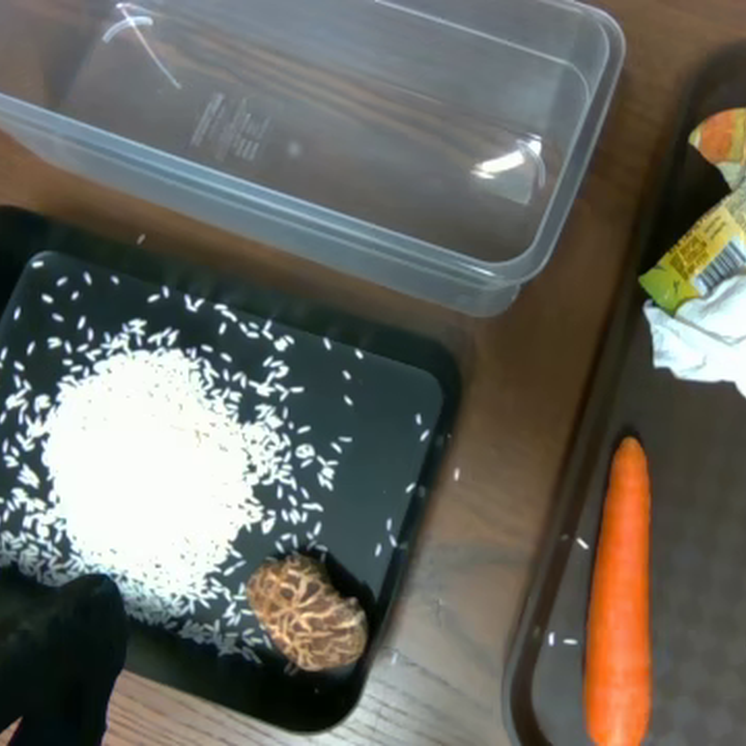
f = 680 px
Prompt: Looking through the camera, how would the black tray near (305, 703) have to move, left/right, up/down and forward/back, to end up at the orange carrot near (618, 666)? (Unit: inches)
Response: Right: 6 in, up: 1 in, back: 1 in

Prompt: After the gripper moves 6 in in its pointing direction, are the fingertips beyond the point level with the white tissue? (yes/no)
Response: No

Prompt: Compared to the orange carrot, does the white tissue lie to the left or the right in this wrist-camera image?
Response: Right

Prompt: With respect to the picture, does the white tissue head down or up to reach the orange carrot?
Response: Down

